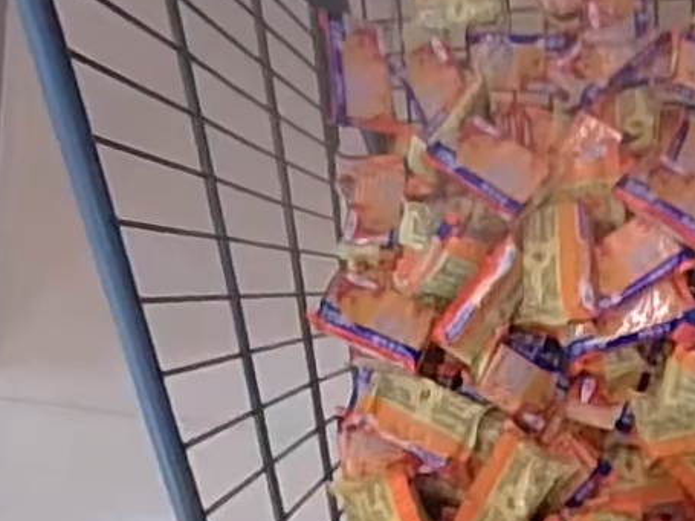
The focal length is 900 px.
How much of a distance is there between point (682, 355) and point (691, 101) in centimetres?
16.5

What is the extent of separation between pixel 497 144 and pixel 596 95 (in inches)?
3.58

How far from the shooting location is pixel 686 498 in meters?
0.566

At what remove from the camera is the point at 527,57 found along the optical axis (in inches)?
23.56

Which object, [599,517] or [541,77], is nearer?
[599,517]

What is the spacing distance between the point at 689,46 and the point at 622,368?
210mm

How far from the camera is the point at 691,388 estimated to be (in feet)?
1.653

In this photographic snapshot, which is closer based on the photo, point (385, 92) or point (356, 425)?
point (356, 425)

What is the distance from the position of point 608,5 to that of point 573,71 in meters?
0.049

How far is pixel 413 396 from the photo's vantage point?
53.7 cm

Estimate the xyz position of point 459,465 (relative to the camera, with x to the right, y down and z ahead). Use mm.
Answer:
(68, 121, 536)

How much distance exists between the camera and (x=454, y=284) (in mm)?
541

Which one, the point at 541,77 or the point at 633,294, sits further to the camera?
the point at 541,77

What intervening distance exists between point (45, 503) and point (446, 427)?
1082 mm

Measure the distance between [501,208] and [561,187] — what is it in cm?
3.9

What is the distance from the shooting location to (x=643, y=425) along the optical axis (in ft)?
1.789

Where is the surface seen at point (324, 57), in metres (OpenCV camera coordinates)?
(-0.014, -0.140, 0.627)

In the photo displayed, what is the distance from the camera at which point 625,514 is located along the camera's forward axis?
1.765ft

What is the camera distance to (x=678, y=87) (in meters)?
0.547

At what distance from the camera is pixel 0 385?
1292 millimetres

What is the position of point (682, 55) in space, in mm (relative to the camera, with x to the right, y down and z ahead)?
(215, -131, 550)
